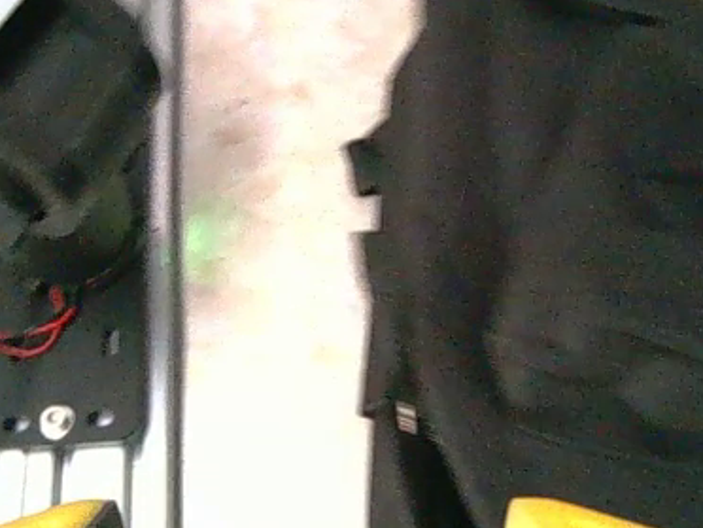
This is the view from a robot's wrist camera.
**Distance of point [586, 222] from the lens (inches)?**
8.7in.

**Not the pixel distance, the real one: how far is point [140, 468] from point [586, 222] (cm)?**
20.6cm.

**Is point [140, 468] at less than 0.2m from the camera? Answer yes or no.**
No.

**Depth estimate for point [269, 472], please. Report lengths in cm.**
31.3cm.

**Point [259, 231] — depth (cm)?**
36.5cm.

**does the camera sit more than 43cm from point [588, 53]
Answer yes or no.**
No.

